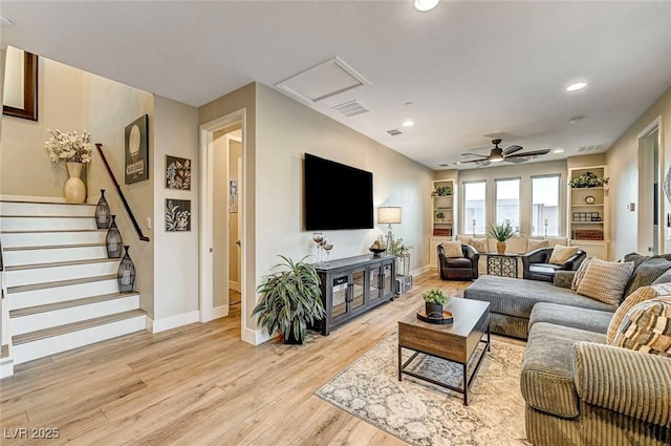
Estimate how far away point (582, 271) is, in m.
3.170
